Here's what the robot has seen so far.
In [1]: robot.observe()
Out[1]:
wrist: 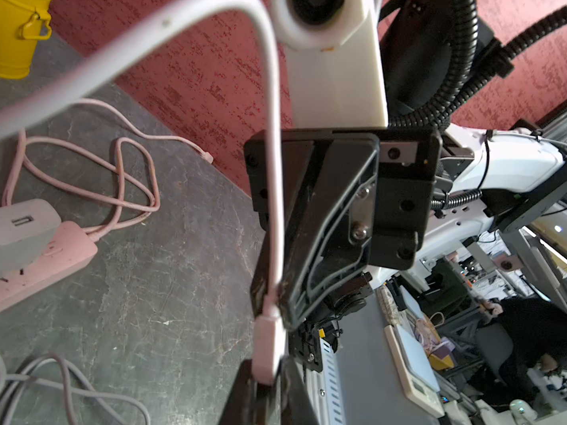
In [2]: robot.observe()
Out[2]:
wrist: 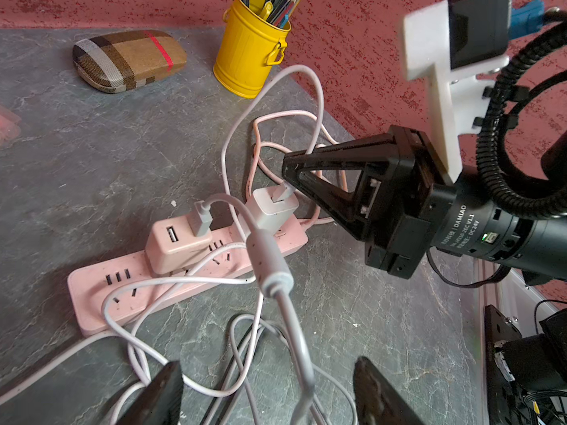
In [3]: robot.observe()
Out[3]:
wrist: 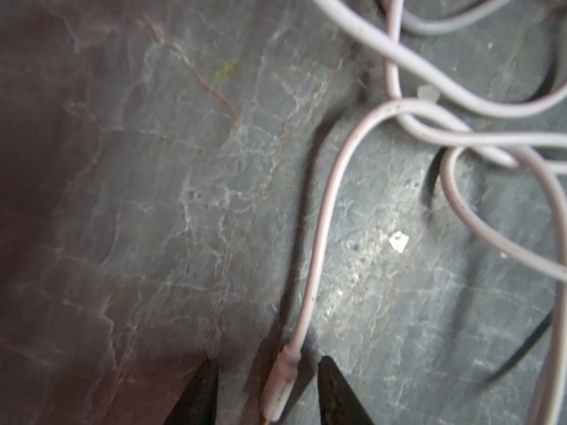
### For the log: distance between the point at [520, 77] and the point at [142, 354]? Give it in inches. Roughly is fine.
6 inches

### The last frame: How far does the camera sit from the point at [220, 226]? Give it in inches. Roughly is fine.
4 inches

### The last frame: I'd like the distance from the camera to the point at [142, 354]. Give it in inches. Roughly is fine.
4 inches

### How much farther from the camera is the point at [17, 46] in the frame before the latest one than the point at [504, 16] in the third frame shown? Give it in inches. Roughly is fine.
7 inches

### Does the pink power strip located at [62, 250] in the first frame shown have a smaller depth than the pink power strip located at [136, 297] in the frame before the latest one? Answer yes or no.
no

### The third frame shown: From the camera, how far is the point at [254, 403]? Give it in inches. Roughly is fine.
4 inches

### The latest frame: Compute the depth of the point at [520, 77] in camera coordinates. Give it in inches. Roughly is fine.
4 inches

